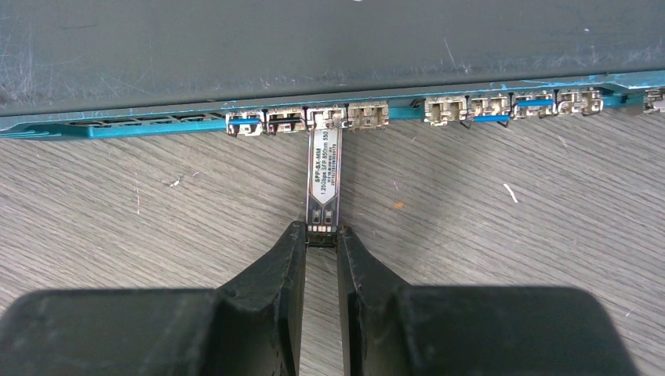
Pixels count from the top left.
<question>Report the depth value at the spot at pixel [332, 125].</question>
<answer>approx. 0.122 meters</answer>
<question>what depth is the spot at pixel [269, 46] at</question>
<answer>approx. 0.105 meters</answer>
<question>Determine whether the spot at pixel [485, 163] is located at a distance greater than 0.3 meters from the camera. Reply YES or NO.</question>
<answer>NO</answer>
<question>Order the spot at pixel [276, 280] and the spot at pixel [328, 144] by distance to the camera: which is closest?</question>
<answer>the spot at pixel [276, 280]</answer>
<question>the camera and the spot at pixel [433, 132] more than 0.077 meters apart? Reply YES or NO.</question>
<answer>YES</answer>
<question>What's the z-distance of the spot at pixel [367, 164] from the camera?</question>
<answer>approx. 0.148 meters</answer>
